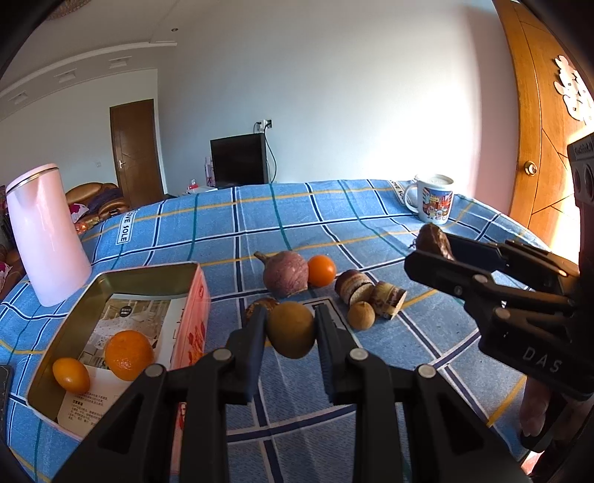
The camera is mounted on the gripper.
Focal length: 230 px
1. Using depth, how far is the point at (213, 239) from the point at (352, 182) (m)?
The distance is about 0.327 m.
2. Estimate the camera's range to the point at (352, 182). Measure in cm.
Roughly 48.5 cm from the viewpoint.
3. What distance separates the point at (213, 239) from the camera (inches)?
The depth is 14.4 in.
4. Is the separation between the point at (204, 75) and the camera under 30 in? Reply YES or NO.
NO
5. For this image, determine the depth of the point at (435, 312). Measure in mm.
Roughly 201 mm from the viewpoint.
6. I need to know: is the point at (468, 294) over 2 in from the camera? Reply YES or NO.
YES
